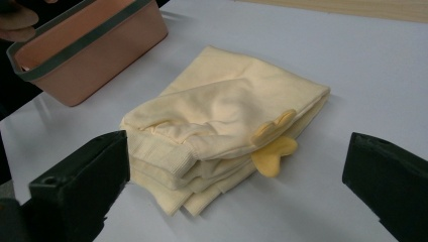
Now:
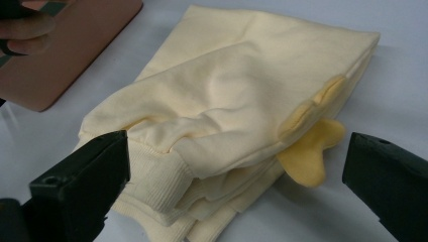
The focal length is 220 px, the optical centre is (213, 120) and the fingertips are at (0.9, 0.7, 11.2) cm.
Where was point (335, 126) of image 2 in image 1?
[291, 142]
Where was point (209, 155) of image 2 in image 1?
[209, 146]
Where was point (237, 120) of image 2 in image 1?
[228, 129]
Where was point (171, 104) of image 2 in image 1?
[185, 114]
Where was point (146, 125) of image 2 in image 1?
[168, 125]
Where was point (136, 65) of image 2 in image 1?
[158, 80]
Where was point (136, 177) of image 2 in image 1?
[159, 155]
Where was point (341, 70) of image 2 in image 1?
[299, 107]
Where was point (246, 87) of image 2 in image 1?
[238, 109]
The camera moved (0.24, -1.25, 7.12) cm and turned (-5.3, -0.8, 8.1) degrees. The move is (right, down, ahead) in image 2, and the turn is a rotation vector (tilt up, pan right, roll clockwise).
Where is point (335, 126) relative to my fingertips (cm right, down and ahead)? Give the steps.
Same point in image 1: (291, 142)
Lens distortion: small
Without the rotation = (291, 142) rotated by (5.3, 0.8, -8.1) degrees = (295, 110)
Disparity in x = 295 - 335 = -40 px
Pixels from centre = 295 - 213 = 82 px
Depth = (focal length · move right - pixels from centre · move ahead) / disparity = (220 · 0.24 - 82 · 7.12) / (-40) = (52.8 - 583.84) / (-40) = -531.04 / (-40) = 13.3 cm
Right of the camera = (x - centre x) · depth / focal length = (335 - 213) · 13.3 / 220 = 7.4 cm
Down from the camera = (y - centre y) · depth / focal length = (126 - 120) · 13.3 / 220 = 0.4 cm
From the fingertips = (right, down, depth) - fingertips = (7.4, 0.4, 13.3) - (0.9, 0.7, 11.2) = (6.5, -0.3, 2.1) cm
Would closing now pinch that exact spot? no
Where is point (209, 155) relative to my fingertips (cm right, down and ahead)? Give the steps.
Same point in image 1: (209, 146)
Lens distortion: small
Without the rotation = (209, 146) rotated by (5.3, 0.8, -8.1) degrees = (214, 126)
Disparity in y = 126 - 155 = -29 px
Pixels from centre = 126 - 120 = 6 px
Depth = (focal length · move down - pixels from centre · move ahead) / disparity = (220 · (-1.25) - 6 · 7.12) / (-29) = (-275 - 42.72) / (-29) = -317.72 / (-29) = 11.0 cm
Right of the camera = (x - centre x) · depth / focal length = (209 - 213) · 11.0 / 220 = -0.2 cm
Down from the camera = (y - centre y) · depth / focal length = (155 - 120) · 11.0 / 220 = 1.8 cm
From the fingertips = (right, down, depth) - fingertips = (-0.2, 1.8, 11.0) - (0.9, 0.7, 11.2) = (-1.1, 1.1, -0.2) cm
Would closing now pinch that exact spot? yes
